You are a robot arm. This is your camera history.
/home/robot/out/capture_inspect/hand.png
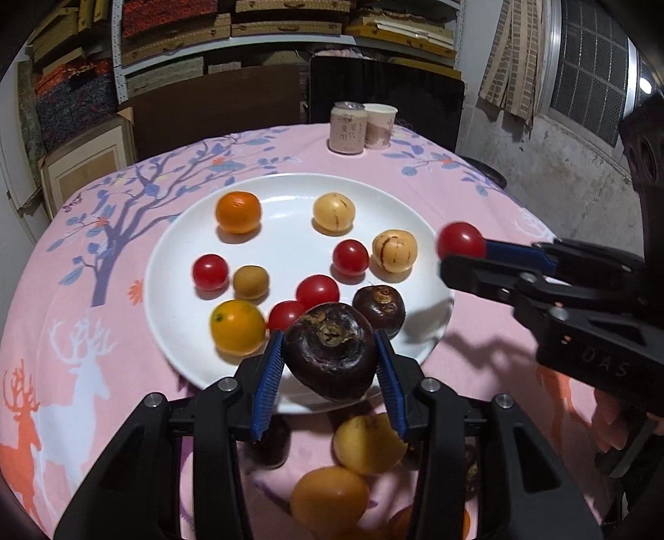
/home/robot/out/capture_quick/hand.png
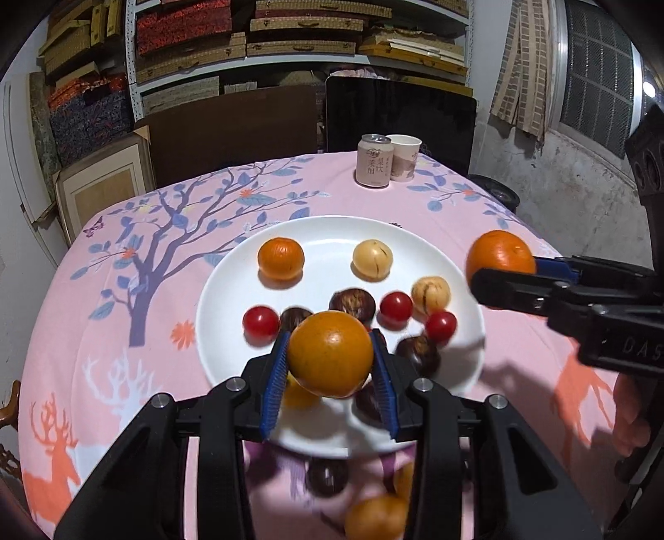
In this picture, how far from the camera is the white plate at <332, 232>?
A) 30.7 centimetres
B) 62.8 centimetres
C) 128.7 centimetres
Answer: A
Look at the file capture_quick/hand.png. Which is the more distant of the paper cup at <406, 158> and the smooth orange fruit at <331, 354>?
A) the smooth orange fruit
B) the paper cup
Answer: B
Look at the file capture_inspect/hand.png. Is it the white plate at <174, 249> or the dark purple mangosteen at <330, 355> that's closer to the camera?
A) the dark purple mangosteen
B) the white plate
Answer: A
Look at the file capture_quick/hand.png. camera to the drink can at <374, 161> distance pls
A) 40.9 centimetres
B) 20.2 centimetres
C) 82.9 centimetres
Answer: A
